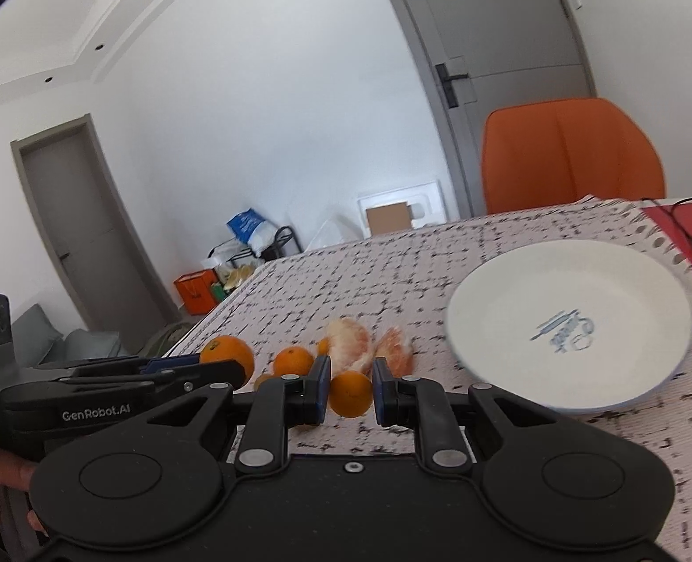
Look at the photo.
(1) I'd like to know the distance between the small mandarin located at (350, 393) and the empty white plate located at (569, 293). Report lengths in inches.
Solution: Approximately 9.5 in.
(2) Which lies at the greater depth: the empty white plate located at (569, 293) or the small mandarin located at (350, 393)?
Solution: The empty white plate.
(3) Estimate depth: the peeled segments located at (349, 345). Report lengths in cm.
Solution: Approximately 28.0 cm.
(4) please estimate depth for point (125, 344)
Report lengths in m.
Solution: Approximately 2.232 m.
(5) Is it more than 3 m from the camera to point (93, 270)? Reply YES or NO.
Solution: NO.
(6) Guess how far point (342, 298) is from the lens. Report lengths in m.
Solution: Approximately 0.411 m.
